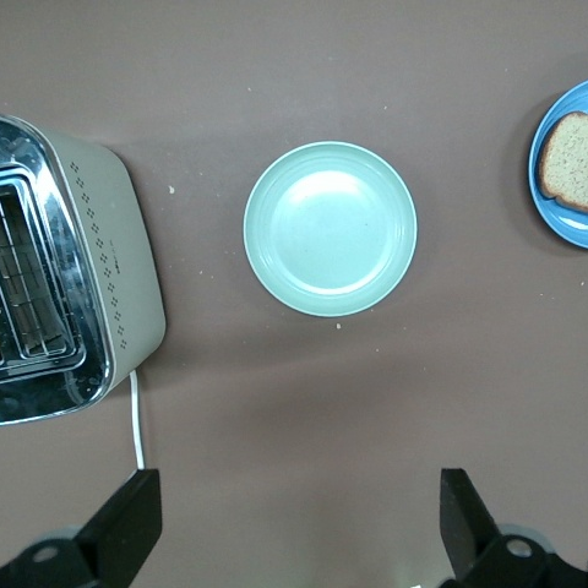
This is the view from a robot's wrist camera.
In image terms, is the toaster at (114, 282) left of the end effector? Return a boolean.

true

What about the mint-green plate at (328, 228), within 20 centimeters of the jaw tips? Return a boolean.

false

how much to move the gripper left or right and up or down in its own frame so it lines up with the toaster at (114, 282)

left by 19 centimeters and up by 5 centimeters

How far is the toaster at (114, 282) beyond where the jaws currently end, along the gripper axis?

27 centimeters

